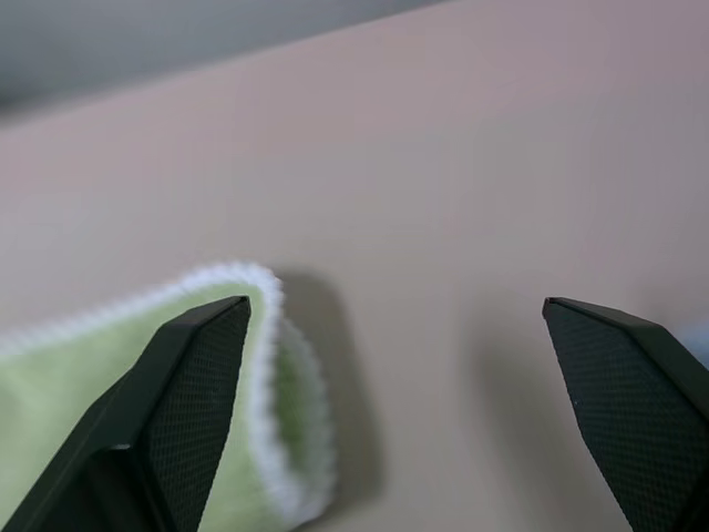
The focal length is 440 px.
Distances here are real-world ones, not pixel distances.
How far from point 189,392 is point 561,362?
0.253 ft

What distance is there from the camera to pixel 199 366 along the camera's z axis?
7.2 centimetres

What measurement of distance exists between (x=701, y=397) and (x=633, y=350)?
0.012m

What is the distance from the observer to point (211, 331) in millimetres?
78

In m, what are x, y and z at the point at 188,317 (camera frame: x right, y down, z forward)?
(-0.030, 0.010, 0.082)

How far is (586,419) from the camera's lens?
0.279 ft

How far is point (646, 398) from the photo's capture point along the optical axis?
0.067 metres

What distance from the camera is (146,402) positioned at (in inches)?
2.35

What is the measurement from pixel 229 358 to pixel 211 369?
11 mm

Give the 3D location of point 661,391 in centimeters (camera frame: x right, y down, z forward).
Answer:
(4.6, 1.9, 6.4)

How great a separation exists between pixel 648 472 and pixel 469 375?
9.9 cm

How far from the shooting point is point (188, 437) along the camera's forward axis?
0.067m

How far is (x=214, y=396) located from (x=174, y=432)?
15 mm

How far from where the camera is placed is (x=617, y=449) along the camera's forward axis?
0.245 feet

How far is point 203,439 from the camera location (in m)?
0.073

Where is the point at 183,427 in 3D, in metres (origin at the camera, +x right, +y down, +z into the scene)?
(-0.025, 0.024, 0.066)

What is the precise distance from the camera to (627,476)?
7.2 centimetres
